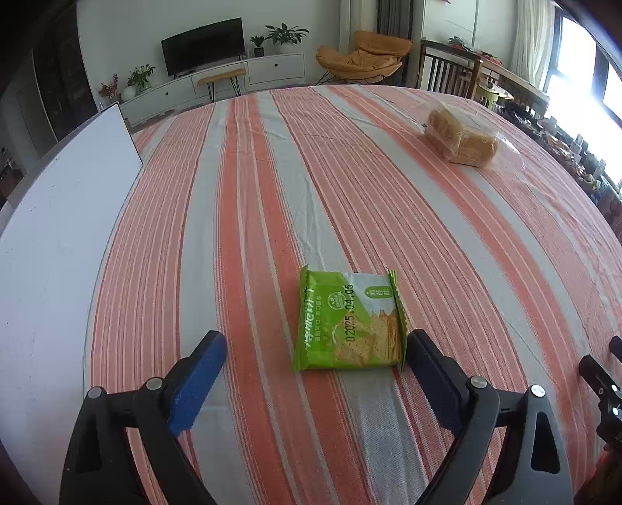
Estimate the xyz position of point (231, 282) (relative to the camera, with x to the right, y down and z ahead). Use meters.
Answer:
(-0.049, 0.009, 0.137)

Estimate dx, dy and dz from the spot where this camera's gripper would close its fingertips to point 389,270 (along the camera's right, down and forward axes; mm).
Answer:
(46, -33, 10)

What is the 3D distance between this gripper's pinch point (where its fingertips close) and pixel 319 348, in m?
0.026

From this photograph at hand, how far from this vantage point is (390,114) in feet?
0.956

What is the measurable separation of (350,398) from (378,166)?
0.631 ft

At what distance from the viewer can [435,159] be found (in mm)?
218

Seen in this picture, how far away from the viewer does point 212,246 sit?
15.3cm

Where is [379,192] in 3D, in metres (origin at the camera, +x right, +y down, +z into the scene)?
(0.052, -0.060, 0.181)

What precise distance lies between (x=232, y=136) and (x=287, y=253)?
202mm

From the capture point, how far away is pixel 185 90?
1.698 metres

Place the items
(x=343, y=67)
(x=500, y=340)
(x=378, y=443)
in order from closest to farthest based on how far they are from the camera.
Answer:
(x=378, y=443) → (x=500, y=340) → (x=343, y=67)

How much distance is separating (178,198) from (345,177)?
0.150 m

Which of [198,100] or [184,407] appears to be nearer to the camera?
[184,407]

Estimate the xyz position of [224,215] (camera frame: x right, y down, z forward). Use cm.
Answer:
(-6.8, -3.9, 16.9)

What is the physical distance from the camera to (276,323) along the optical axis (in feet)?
0.403

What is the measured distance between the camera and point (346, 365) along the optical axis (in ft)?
0.332

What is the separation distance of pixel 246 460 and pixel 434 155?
12.08 inches

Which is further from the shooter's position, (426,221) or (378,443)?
(426,221)

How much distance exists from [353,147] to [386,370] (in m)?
0.211

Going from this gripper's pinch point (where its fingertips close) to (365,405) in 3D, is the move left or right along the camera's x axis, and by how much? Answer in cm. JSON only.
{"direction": "right", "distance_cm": 2.4}

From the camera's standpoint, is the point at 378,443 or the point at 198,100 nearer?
the point at 378,443

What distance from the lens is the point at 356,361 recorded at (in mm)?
101

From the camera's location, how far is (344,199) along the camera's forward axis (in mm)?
176

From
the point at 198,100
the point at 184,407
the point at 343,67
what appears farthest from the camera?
the point at 198,100

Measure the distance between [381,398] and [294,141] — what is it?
244 millimetres

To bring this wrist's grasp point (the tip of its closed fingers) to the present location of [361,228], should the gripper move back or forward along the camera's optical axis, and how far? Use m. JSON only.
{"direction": "forward", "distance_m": 0.029}

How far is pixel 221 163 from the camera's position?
0.699ft
